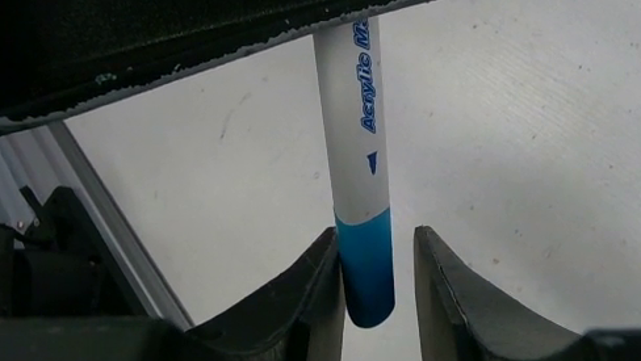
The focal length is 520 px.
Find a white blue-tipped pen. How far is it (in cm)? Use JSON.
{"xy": [348, 61], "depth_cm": 9.3}
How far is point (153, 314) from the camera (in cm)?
39.2
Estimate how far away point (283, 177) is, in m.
0.37
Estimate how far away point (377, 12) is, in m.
0.08
